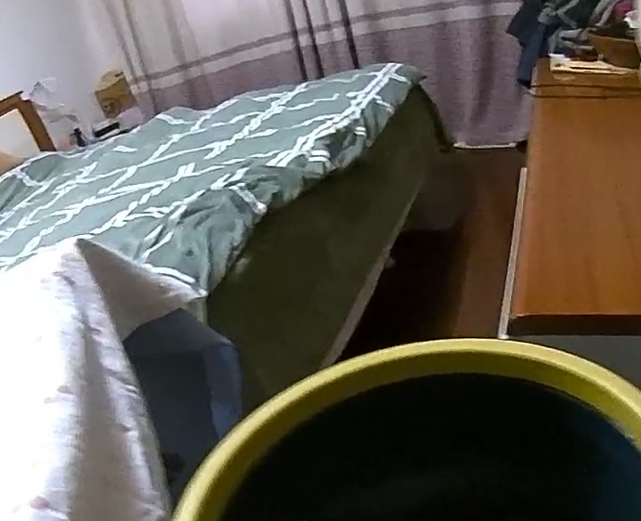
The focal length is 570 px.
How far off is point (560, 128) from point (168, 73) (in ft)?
8.939

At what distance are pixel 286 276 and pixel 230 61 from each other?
7.822 ft

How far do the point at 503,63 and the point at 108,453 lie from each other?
2.720m

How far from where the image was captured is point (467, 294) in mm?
1732

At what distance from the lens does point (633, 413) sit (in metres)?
0.224

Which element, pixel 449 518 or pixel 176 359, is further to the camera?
pixel 176 359

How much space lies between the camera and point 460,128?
9.195 feet

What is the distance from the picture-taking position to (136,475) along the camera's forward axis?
12.41 inches

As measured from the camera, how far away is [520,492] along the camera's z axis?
0.974ft

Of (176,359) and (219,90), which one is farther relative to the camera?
(219,90)

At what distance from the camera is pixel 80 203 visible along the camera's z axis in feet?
5.232

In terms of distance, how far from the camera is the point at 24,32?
289.6 centimetres

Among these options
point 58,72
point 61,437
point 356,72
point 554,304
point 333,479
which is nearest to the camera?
point 61,437

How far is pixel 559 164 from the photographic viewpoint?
0.864 meters

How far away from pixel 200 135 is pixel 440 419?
1707mm

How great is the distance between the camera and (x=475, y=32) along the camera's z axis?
258.3cm

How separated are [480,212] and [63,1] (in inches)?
114.58

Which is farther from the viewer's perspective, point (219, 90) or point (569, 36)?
point (219, 90)

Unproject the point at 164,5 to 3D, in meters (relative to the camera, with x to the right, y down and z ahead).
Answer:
(-0.938, -1.532, 3.045)

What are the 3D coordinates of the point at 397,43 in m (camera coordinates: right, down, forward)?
(0.343, -1.119, 2.746)

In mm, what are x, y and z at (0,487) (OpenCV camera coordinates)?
(-158, 96, 228)

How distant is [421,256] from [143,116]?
7.251ft

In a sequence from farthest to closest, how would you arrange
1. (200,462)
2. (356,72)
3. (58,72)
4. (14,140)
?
(58,72) > (14,140) > (356,72) > (200,462)
